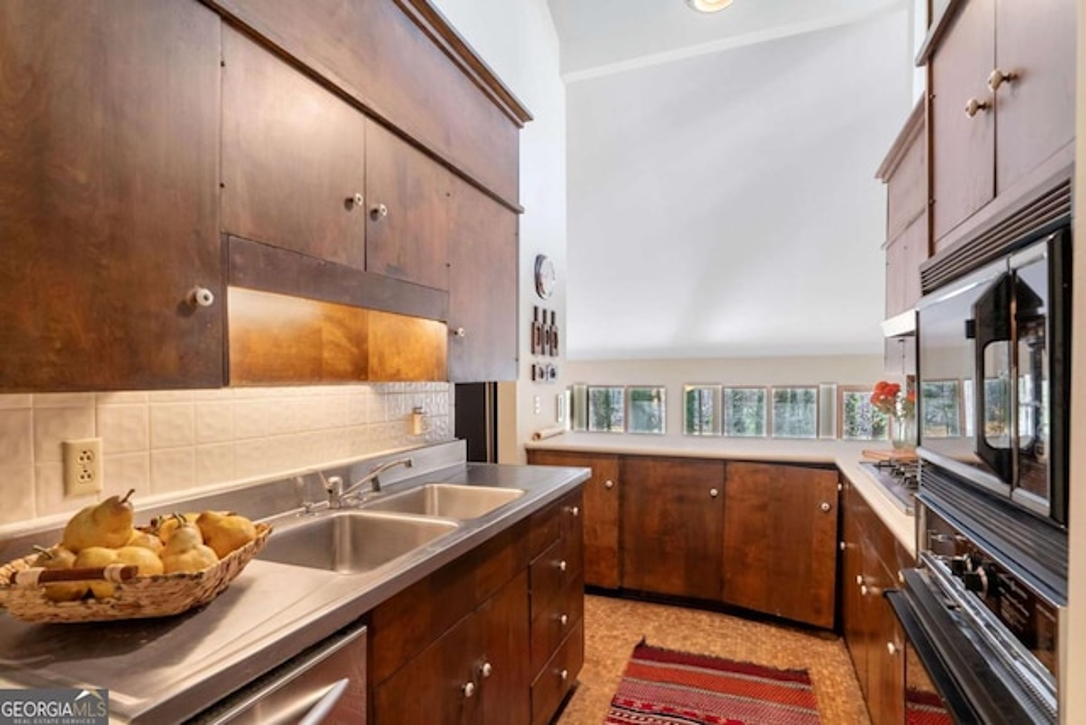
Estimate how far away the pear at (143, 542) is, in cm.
94.3
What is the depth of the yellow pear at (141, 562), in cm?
88.1
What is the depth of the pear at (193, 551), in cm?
93.0
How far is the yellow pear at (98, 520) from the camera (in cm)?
92.2
